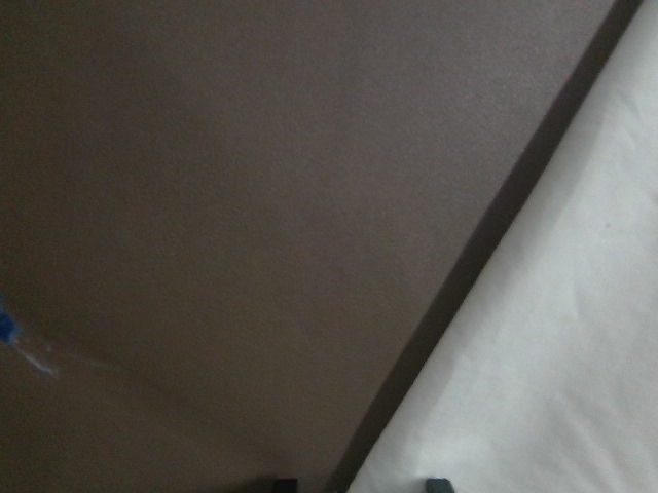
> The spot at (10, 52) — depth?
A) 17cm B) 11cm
B)
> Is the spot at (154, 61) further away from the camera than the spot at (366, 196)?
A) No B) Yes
A)
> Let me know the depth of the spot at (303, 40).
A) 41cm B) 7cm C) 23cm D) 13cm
D)
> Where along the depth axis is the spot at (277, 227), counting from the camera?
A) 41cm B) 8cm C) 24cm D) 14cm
D)
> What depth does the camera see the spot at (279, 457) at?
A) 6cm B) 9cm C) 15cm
C)
